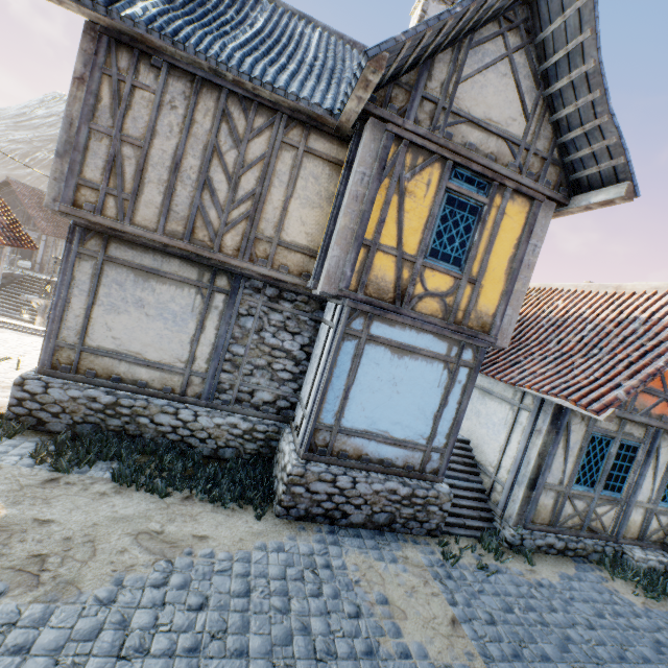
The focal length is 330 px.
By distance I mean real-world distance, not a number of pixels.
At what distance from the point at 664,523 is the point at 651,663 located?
14.8ft

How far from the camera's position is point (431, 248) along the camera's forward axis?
242 inches

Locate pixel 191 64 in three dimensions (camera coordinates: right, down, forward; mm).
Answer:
(-2341, -4434, 5488)

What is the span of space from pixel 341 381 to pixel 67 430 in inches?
209

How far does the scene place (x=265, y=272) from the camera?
6.34 m

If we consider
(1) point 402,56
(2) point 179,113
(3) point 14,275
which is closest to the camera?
(1) point 402,56

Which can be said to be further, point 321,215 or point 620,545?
point 620,545

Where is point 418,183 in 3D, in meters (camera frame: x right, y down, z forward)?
(1.48, -2.67, 5.90)

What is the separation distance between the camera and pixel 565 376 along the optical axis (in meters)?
6.95

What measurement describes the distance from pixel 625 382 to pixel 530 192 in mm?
3867

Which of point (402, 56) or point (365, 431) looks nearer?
point (402, 56)

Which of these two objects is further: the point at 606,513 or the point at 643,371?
the point at 606,513

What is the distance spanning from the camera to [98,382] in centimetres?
650

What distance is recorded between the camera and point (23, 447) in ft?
18.7

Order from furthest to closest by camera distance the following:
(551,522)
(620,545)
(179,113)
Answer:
(620,545) > (551,522) > (179,113)

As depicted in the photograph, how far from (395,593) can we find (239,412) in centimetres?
428

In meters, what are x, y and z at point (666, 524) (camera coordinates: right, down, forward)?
(8.13, 4.66, 8.16)

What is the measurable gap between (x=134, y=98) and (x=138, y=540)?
6.81 metres

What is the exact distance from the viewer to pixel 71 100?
17.6 feet

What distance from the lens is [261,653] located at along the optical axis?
3592 mm

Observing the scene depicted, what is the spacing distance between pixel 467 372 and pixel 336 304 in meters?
2.90

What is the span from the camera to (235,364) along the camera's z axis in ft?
23.3

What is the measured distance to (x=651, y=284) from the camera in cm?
759
